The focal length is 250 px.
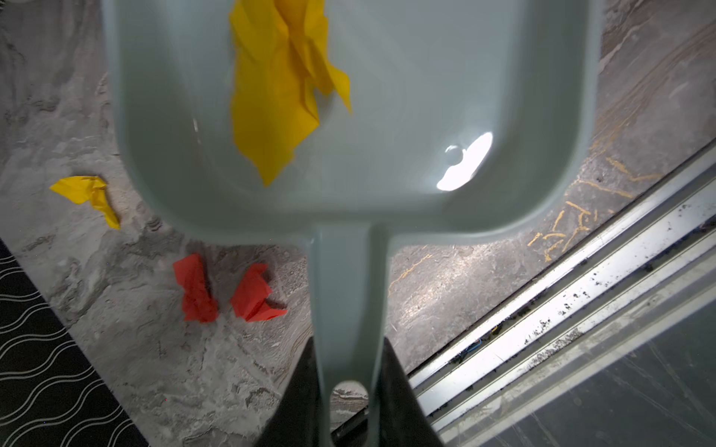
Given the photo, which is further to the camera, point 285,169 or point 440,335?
point 440,335

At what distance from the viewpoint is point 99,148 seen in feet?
1.12

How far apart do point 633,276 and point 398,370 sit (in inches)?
10.49

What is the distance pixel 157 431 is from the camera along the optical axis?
36.9 centimetres

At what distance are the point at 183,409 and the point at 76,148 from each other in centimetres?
37.5

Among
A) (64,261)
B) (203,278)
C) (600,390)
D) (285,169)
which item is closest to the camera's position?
(285,169)

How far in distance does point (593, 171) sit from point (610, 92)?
0.195ft

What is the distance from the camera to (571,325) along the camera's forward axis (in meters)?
0.23

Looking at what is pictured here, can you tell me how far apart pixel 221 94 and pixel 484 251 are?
240 mm

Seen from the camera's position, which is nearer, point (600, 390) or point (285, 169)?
point (285, 169)

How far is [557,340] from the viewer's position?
0.23 m

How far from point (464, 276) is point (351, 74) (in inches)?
8.74

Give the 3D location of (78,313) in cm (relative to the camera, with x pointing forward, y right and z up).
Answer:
(38.6, -42.2, -15.0)

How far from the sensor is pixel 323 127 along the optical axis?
84 mm

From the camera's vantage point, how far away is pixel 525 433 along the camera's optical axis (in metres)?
0.24

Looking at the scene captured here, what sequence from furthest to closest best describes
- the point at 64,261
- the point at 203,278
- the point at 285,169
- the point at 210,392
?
1. the point at 64,261
2. the point at 210,392
3. the point at 203,278
4. the point at 285,169

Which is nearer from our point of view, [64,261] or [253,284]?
[253,284]

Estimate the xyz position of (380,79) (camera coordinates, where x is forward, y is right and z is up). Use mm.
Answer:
(79, 9, 39)

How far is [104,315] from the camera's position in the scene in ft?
1.22

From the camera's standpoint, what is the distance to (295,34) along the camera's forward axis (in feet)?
0.25

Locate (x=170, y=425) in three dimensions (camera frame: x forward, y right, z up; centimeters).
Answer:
(36.2, -26.2, -29.1)

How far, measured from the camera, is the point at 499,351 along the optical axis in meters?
0.24

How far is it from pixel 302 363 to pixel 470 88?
0.306 feet
